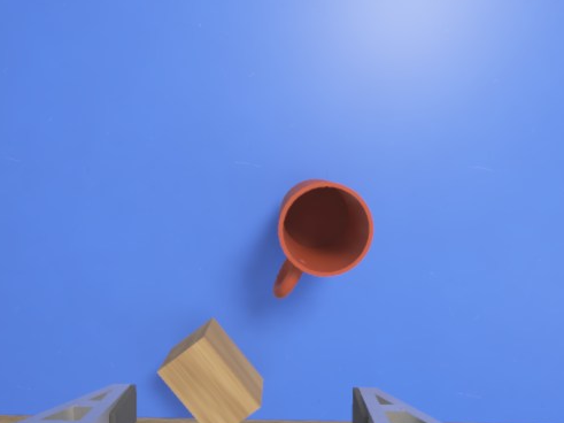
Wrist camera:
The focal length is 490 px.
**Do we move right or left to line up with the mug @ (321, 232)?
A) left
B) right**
B

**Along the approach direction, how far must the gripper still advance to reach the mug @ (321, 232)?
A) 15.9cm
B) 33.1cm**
B

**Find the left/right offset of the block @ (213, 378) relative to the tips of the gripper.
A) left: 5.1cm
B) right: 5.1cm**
A

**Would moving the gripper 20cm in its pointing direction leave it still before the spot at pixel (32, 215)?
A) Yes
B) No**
A

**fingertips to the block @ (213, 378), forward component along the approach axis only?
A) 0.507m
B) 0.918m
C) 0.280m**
C

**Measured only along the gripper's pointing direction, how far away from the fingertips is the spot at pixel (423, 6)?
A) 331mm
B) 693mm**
A

